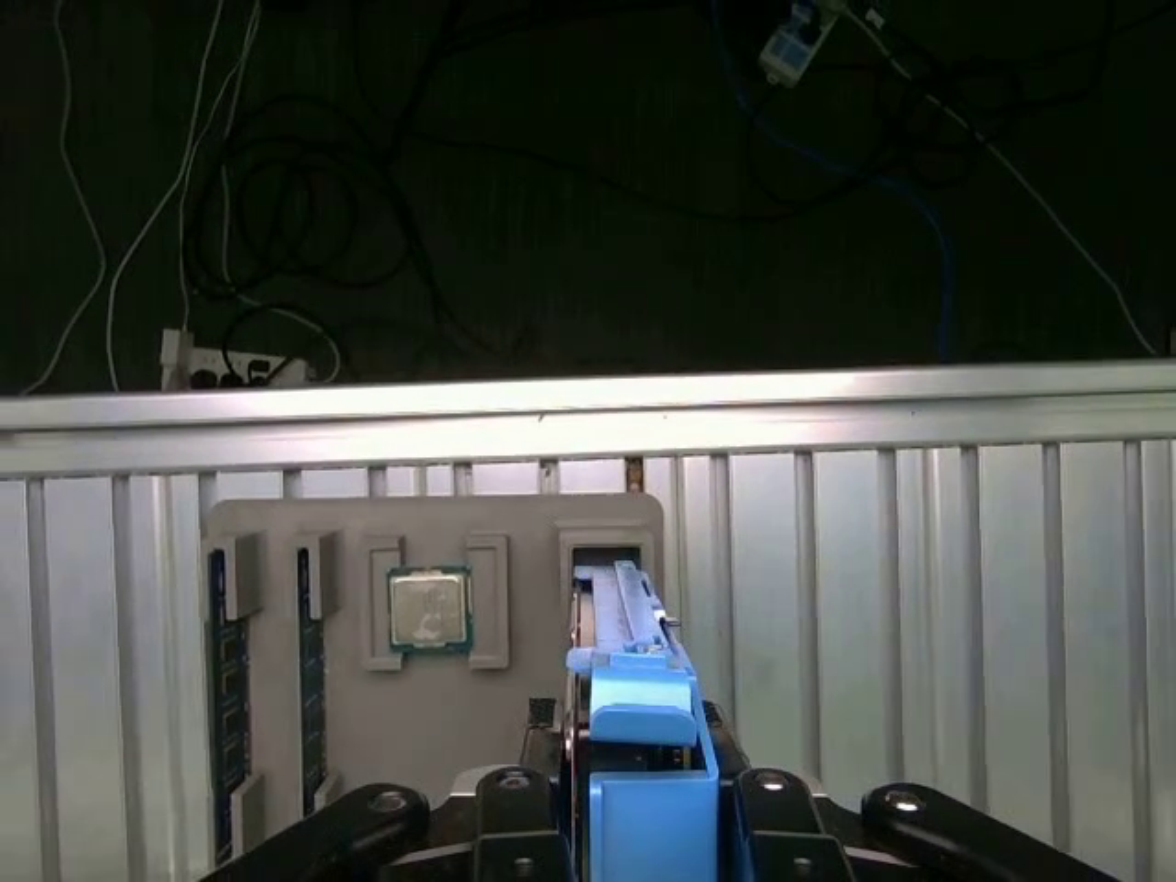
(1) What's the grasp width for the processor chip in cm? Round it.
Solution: Roughly 3 cm
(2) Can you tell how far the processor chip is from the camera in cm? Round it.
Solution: Roughly 32 cm
